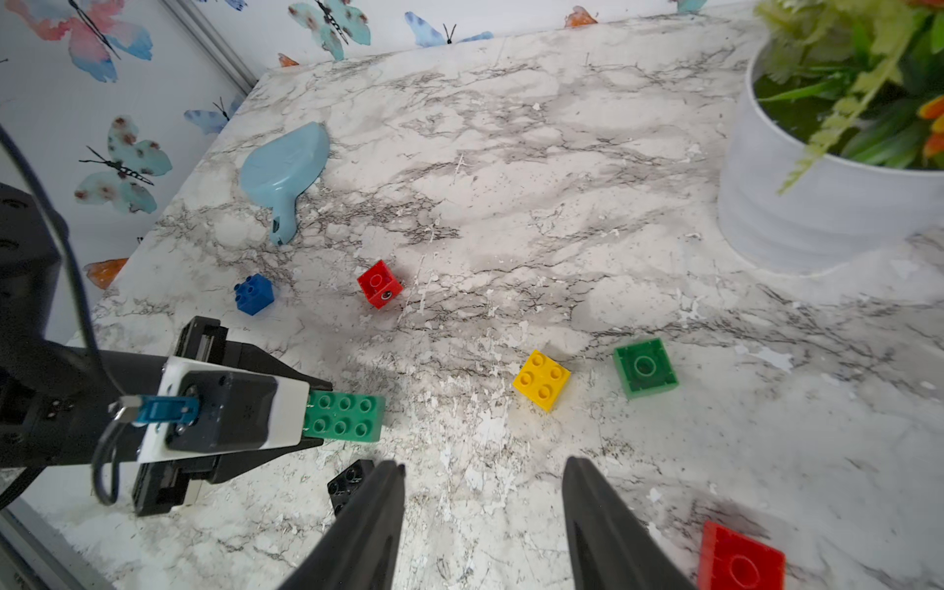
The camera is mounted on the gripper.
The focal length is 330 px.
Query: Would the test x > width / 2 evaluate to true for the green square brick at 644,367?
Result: yes
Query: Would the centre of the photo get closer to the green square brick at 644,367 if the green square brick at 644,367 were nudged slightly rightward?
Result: no
